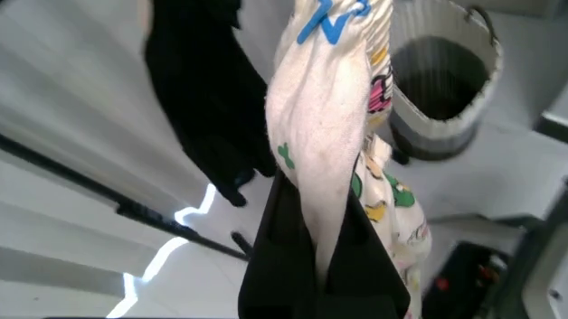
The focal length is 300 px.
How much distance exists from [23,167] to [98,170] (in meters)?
0.230

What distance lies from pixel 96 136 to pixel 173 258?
2.182 ft

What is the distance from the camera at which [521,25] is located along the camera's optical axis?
53.96 inches

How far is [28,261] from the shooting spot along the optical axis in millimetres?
1001

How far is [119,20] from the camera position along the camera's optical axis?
2.835 ft

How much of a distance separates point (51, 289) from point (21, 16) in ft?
3.192

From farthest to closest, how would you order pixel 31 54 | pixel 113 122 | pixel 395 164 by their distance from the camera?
pixel 395 164, pixel 113 122, pixel 31 54

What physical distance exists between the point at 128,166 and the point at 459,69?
1328 mm

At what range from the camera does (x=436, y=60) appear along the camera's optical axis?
3.923ft

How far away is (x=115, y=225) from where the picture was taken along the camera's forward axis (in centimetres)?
118.2

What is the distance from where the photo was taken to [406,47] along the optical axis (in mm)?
1160

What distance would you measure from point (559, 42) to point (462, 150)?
0.738 meters

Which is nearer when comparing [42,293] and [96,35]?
[96,35]

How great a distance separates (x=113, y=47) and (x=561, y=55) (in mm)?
1762

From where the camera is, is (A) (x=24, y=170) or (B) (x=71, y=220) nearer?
(A) (x=24, y=170)

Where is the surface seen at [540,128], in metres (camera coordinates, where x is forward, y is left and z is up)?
(1.120, -0.974, 0.117)

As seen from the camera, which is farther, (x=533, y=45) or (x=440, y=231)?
(x=533, y=45)

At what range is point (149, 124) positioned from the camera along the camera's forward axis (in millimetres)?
1099

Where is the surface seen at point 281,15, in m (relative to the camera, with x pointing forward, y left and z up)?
(1.262, 0.011, 0.619)

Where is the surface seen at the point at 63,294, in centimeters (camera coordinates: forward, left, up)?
(114.7, 88.3, -54.1)

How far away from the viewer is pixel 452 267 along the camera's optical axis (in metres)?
0.791

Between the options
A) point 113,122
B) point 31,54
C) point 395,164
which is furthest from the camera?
point 395,164

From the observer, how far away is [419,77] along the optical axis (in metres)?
1.257
